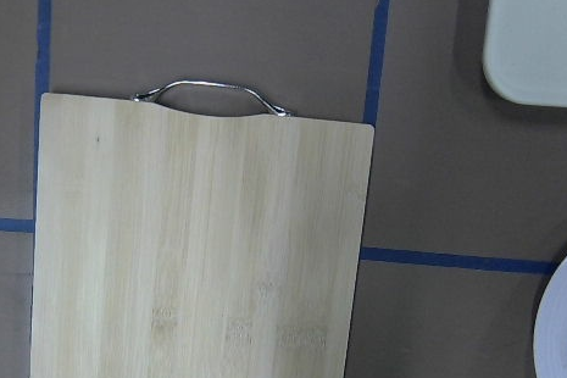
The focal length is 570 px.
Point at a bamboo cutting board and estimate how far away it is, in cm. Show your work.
Position in the image: (198, 237)
Edge pixels: (33, 303), (347, 335)
Size in pixels = √((347 - 33)² + (335 - 303)²) = 316 px
True size ≈ 24.4 cm
Distance from the camera = focal length × true size / size in pixels = 570 × 24.4 / 316 = 44.0 cm
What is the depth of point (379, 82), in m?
0.414
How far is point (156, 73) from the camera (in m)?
0.416
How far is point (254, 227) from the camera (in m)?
0.424
